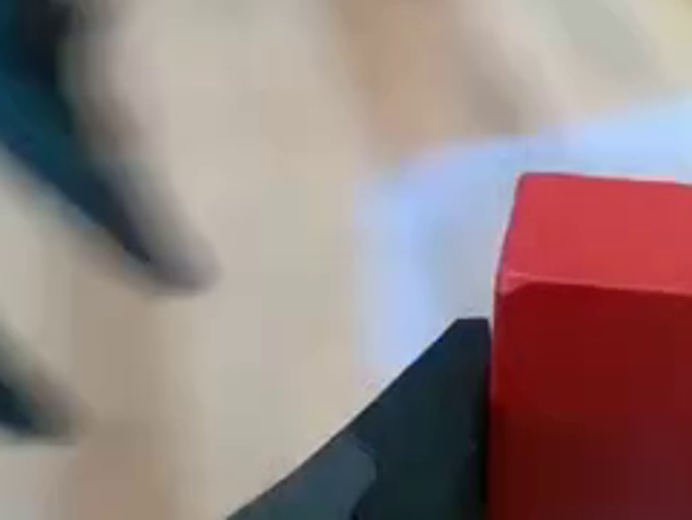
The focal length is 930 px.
The red cube located at 658,366 and the spot at pixel 630,87 differ in depth, and the closer of them is the red cube located at 658,366.
The camera is separated from the spot at pixel 127,222 by 22.6 centimetres.
The distance between the lens and the spot at pixel 472,349 is 9.5 centimetres.
The camera is separated from the spot at pixel 288,489 by 6.9 centimetres.
Looking through the camera, the spot at pixel 323,466 is about 7.1 centimetres away.
